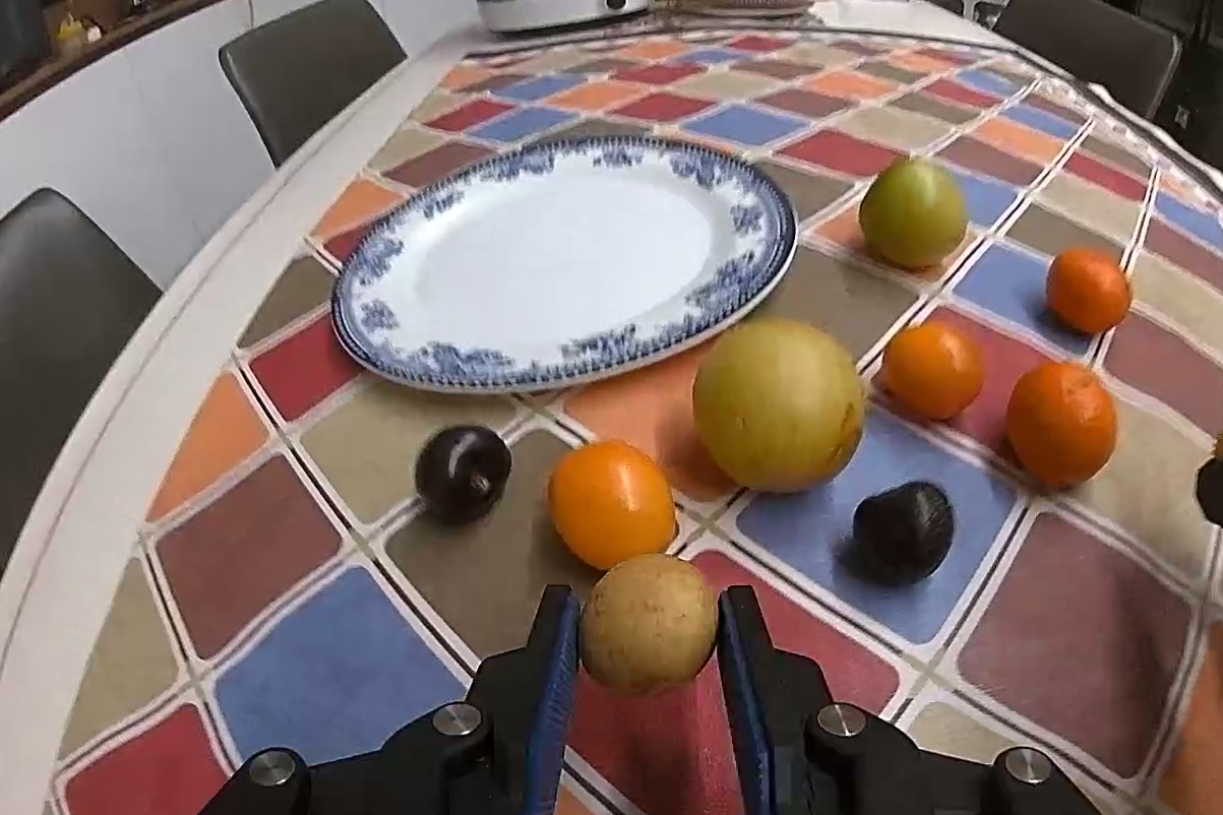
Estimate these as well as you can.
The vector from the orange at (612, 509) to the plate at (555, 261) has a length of one hundred sixty millimetres.
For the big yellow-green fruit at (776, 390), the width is forty-six millimetres.
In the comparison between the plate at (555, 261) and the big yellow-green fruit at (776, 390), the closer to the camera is the big yellow-green fruit.
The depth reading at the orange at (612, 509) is one hundred fifty-six millimetres.
